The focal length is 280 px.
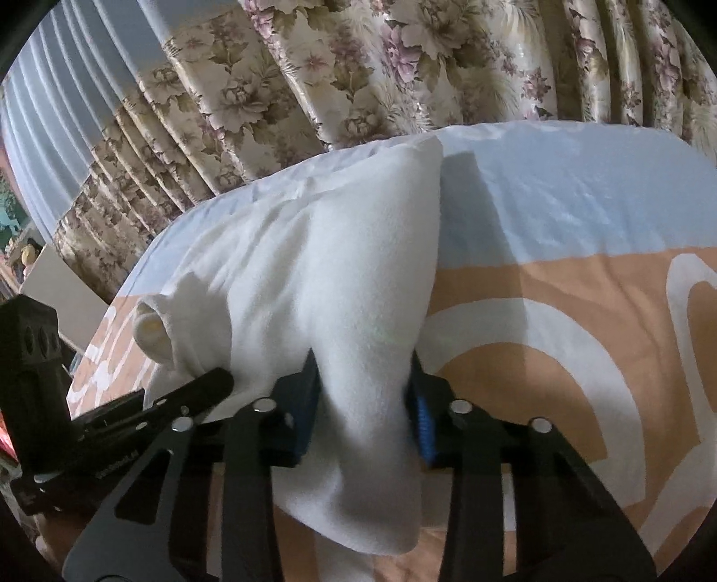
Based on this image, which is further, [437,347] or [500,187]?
[500,187]

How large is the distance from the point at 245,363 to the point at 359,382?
3.06 inches

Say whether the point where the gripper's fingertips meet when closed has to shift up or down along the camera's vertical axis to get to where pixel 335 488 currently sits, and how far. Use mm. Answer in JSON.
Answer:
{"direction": "down", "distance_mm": 37}

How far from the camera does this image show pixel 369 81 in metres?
0.46

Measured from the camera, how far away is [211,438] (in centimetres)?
6.4

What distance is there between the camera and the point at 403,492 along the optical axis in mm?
80

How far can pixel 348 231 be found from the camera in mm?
140

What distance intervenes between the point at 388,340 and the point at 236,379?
97 millimetres

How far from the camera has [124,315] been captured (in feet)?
1.07

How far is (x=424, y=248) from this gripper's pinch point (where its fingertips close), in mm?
63

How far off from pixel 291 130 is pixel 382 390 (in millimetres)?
664

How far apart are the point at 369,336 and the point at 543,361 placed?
8.0cm

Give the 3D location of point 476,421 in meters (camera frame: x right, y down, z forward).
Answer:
(0.034, 0.040, 0.069)

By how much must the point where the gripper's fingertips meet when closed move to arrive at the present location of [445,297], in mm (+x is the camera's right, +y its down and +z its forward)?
(47, -30, 20)

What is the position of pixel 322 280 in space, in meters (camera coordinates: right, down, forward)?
(-0.017, -0.003, 0.132)

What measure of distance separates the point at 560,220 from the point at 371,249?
13.7 cm

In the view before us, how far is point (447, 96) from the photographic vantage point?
0.38 meters

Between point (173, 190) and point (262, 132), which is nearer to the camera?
point (262, 132)

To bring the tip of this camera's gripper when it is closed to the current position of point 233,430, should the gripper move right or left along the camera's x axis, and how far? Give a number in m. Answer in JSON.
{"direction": "left", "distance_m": 0.036}

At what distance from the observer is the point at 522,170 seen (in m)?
0.19

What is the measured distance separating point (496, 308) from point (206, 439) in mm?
135

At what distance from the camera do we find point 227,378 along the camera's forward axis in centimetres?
14.1

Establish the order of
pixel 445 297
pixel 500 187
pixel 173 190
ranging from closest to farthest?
pixel 445 297
pixel 500 187
pixel 173 190

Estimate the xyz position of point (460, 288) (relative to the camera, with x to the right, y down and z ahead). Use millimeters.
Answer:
(58, 1, 150)

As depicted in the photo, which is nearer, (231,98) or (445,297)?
(445,297)

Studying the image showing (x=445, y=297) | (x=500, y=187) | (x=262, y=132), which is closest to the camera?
(x=445, y=297)

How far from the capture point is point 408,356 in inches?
4.10
